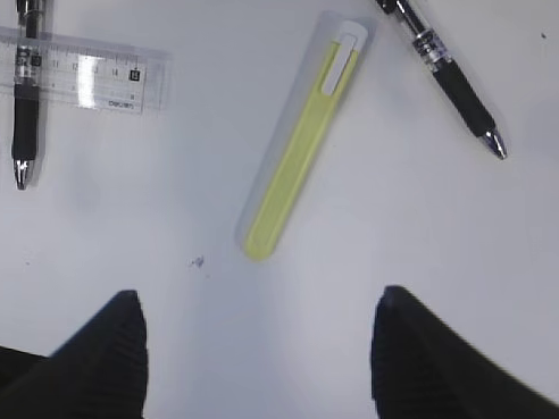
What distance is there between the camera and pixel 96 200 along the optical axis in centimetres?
29.5

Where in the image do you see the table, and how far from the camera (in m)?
[531, 278], 0.292 m

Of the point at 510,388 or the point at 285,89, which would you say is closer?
the point at 510,388

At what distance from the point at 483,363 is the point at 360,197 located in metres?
0.203

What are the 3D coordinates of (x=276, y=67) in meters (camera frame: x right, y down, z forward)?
(-0.001, -0.072, 0.280)

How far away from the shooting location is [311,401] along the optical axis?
310 mm

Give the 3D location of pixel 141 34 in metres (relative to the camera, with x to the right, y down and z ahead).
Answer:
(-0.070, -0.089, 0.280)

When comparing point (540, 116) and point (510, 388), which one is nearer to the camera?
point (510, 388)

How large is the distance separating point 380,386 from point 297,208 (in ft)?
0.593

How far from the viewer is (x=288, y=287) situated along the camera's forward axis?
29.9cm

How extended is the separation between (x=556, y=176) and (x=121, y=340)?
9.84 inches

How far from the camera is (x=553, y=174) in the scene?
0.928ft

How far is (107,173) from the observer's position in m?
0.293

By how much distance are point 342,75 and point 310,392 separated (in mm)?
169

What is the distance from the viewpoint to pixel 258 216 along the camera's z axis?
288 millimetres

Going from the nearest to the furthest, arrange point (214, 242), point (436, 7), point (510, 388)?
point (510, 388), point (436, 7), point (214, 242)

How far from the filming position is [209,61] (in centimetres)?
28.1

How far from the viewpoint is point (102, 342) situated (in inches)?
3.63
